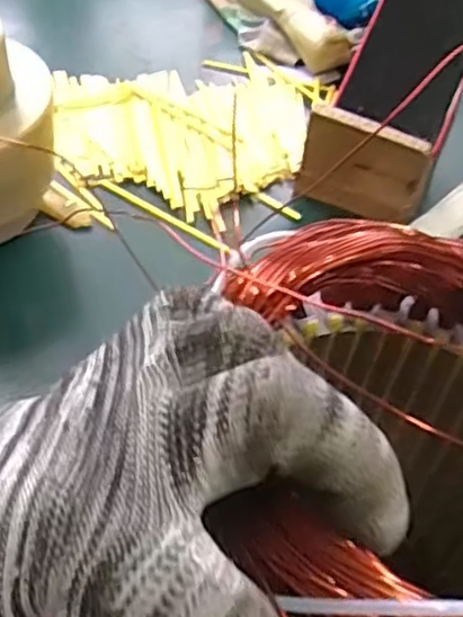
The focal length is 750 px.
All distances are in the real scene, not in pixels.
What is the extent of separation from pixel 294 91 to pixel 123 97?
14.0 cm

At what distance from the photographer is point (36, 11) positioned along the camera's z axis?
28.89 inches

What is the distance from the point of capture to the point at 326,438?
14.9 cm

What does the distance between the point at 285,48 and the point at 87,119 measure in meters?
0.185

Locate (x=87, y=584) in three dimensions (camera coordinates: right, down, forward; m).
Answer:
(-0.027, 0.052, 0.145)

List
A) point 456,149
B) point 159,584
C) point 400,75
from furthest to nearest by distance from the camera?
point 400,75, point 456,149, point 159,584

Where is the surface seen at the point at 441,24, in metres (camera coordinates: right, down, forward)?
(0.180, -0.244, 0.635)

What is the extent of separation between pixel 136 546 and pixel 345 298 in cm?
13.1

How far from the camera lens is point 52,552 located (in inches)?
5.83

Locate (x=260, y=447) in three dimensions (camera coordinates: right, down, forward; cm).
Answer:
(0.6, 2.7, 14.9)

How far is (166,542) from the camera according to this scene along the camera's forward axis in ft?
0.484

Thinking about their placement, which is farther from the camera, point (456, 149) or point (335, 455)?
point (456, 149)

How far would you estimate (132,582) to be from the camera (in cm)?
14.4

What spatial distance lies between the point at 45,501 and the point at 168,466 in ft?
0.082

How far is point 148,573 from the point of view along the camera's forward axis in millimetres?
145

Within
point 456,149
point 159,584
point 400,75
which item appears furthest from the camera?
point 400,75

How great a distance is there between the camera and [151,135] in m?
0.560

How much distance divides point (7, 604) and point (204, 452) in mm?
50

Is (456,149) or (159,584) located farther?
(456,149)

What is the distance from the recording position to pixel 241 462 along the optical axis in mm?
152

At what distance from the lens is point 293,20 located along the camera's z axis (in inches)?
24.50

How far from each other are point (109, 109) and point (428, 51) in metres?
0.296
